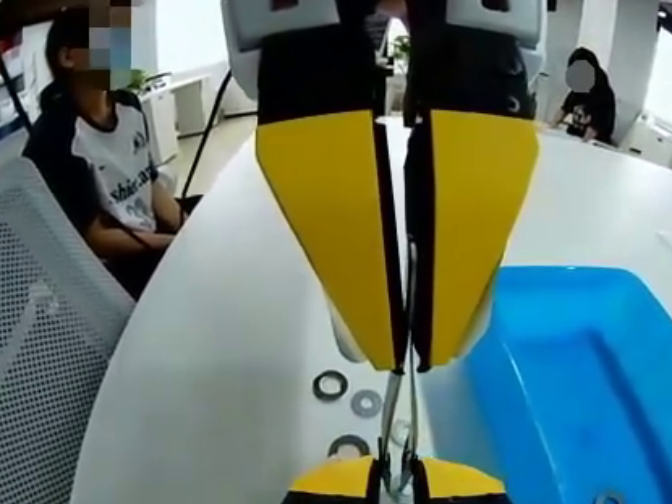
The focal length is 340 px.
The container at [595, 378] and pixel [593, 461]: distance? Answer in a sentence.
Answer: From the container at [595, 378] to pixel [593, 461] it is 5.8 centimeters.
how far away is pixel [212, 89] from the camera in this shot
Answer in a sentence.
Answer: Pixel [212, 89] appears at a camera distance of 384.4 centimeters.
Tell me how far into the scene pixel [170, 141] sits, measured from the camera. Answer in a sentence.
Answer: Pixel [170, 141] sits 315.7 centimeters from the camera.
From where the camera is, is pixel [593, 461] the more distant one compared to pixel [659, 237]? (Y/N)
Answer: N
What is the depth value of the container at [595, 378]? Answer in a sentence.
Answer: The distance between the lens and the container at [595, 378] is 15.0 centimeters.
